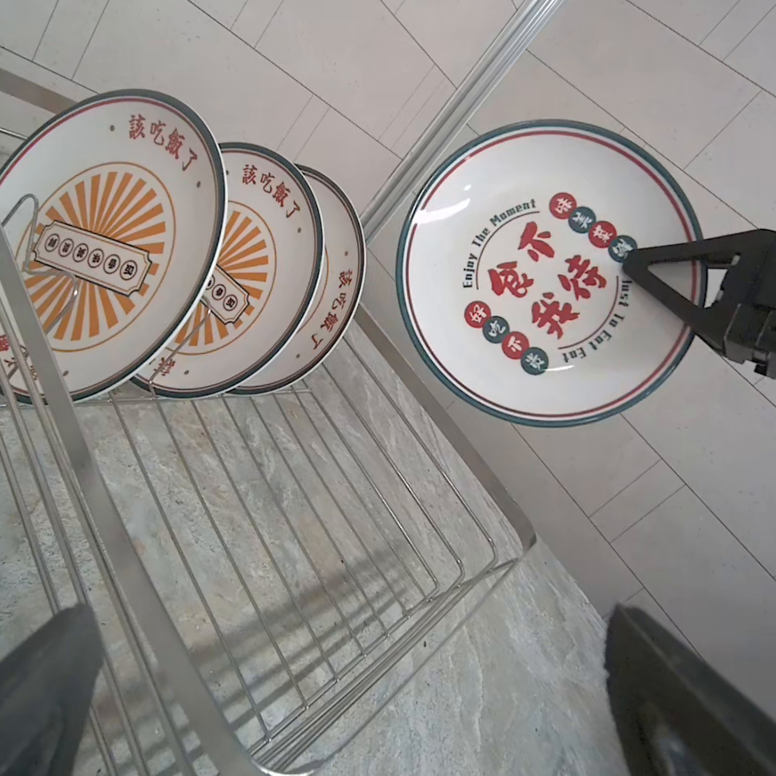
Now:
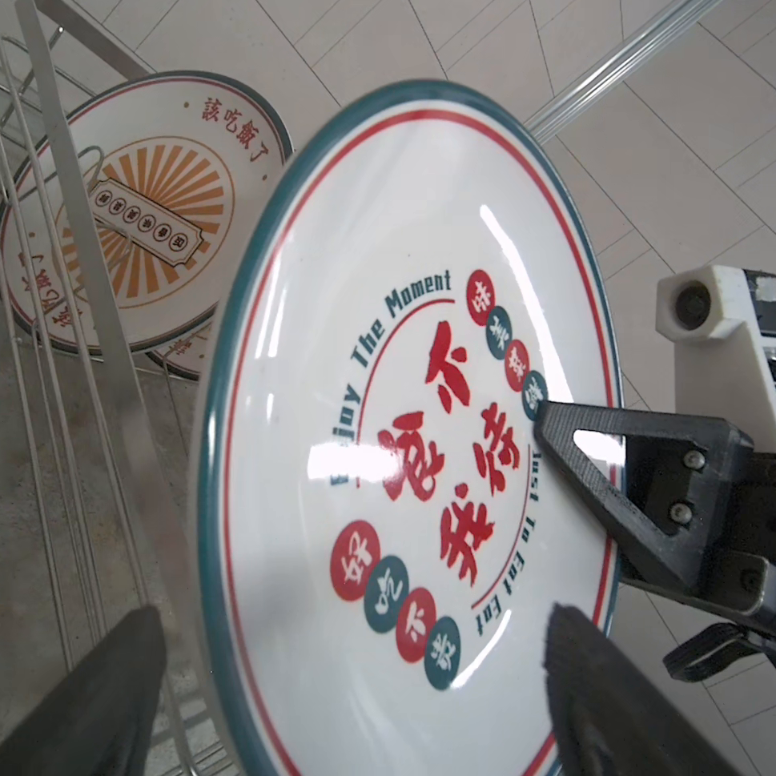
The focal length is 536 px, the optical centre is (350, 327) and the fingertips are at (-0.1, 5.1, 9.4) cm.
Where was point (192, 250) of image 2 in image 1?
[143, 274]
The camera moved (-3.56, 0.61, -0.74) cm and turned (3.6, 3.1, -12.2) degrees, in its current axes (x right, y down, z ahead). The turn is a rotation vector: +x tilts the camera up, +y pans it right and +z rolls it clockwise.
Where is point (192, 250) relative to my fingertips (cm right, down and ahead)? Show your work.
Match in image 1: (143, 274)
Lens distortion: small
Without the rotation = (143, 274) rotated by (-3.6, -3.1, 12.2) degrees = (123, 261)
Parallax in x = 123 - 192 = -69 px
Pixels from centre = 123 - 350 = -227 px
Depth = (focal length * move right - pixels from centre * move ahead) / parallax = (536 * (-3.56) - (-227) * (-0.74)) / (-69) = (-1908.16 - 167.98) / (-69) = -2076.14 / (-69) = 30.1 cm
Right of the camera: about -8.8 cm
Down from the camera: about -4.1 cm
From the fingertips = (right, down, depth) - fingertips = (-8.8, -4.1, 30.1) - (-0.1, 5.1, 9.4) = (-8.7, -9.2, 20.7) cm
Would closing now pinch that exact spot? no
